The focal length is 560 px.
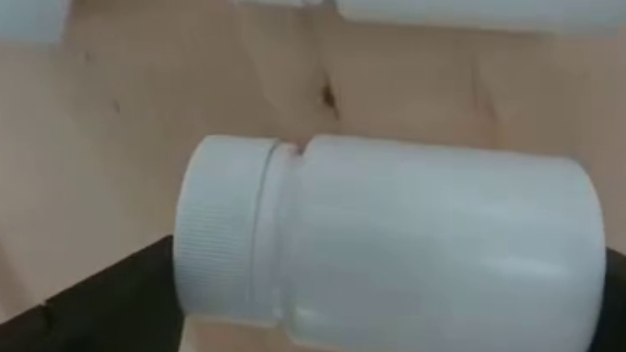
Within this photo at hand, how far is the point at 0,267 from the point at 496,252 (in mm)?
121

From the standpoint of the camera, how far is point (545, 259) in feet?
0.28

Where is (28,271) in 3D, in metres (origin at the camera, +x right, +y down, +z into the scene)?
(-0.071, 0.024, 0.142)

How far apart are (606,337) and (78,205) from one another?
0.11 metres

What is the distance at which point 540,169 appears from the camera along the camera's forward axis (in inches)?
3.72

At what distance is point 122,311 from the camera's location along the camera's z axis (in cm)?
7.7

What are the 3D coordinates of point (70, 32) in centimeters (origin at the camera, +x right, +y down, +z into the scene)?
(-5.4, -3.2, 12.5)

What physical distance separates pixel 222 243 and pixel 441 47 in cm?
6.5

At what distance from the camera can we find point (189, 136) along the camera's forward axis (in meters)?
0.13

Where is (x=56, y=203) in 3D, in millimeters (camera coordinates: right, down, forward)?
(-62, 7, 136)

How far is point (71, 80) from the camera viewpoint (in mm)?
128

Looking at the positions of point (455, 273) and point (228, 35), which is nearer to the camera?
point (455, 273)

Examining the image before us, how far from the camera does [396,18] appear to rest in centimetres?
9.6

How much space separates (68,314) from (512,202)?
66 millimetres

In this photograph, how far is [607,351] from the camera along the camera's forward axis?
0.09 m

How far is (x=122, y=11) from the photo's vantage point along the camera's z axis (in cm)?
12.3

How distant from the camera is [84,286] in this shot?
82mm

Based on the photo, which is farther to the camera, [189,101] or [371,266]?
[189,101]

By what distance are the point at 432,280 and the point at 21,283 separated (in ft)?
0.35

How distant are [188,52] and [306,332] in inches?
2.64

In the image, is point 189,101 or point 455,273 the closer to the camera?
point 455,273
